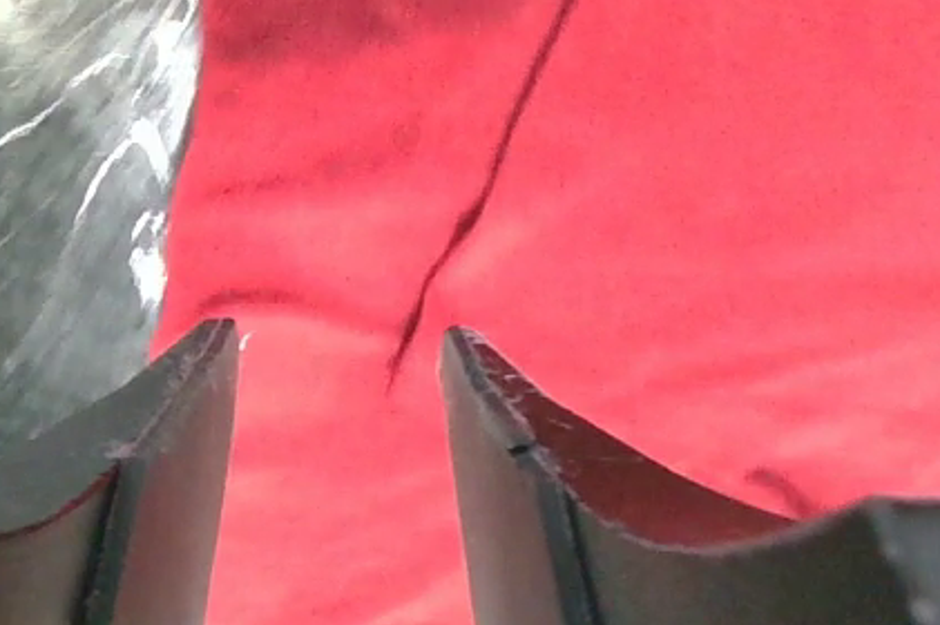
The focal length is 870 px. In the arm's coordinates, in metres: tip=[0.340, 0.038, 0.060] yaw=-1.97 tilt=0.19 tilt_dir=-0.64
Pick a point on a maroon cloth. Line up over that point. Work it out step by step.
Maroon cloth: at (630, 56)
Where the gripper would land: (330, 167)
Gap right in the image ≈ 0.060 m
Gap up in the image ≈ 0.027 m
Image right, in the arm's axes = (cos(yaw), sin(yaw)) = (cos(-1.97), sin(-1.97)) = (-0.389, -0.921)
Image up, in the arm's axes = (-sin(yaw), cos(yaw)) = (0.921, -0.389)
Move = gap right × image right + gap up × image up = 0.060 × (-0.389, -0.921) + 0.027 × (0.921, -0.389) = (0.002, -0.066) m
Target = tip + move = (0.340, 0.038) + (0.002, -0.066) = (0.342, -0.028) m
Length of the move = √(0.002² + (-0.066)²) = 0.066 m
Already lined up (within 0.02 m)? 0.066 ≥ 0.02, so no
